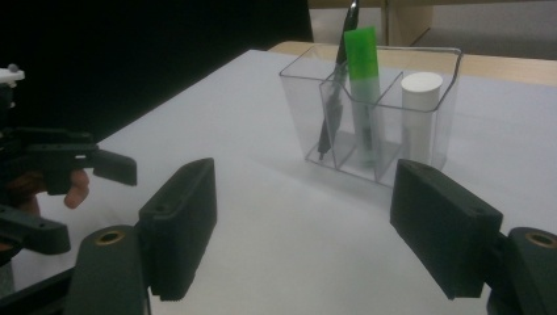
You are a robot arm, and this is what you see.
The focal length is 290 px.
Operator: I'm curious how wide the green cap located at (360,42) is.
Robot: 1in.
